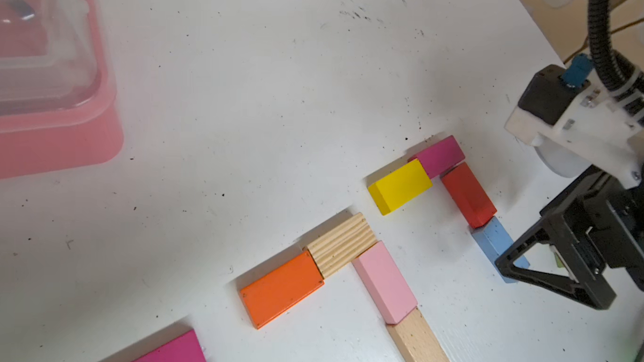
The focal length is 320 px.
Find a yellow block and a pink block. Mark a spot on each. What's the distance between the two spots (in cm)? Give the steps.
Yellow block: pixel (397, 188), depth ≈ 29.7 cm
Pink block: pixel (375, 265), depth ≈ 26.6 cm
Offset in the image plane ≈ 6.7 cm
Depth offset = 29.7 - 26.6 = 3.1 cm
Distance = √(offset in the image plane² + depth offset²) = √(6.7² + 3.1²) = 7.4 cm
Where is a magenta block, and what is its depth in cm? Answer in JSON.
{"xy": [180, 359], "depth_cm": 20.0}
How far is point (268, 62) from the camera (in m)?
0.31
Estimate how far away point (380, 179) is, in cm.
31.2
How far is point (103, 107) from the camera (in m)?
0.17
